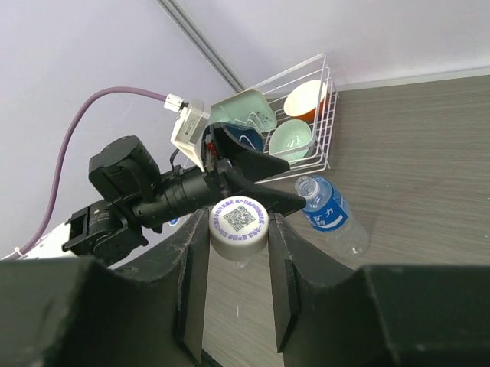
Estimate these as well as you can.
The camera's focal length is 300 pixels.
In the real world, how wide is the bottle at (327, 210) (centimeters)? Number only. 6.1
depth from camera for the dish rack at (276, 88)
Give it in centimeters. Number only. 86.0
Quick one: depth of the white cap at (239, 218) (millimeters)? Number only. 140
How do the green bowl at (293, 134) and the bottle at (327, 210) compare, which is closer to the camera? bottle
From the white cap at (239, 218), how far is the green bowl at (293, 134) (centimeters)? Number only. 57.3
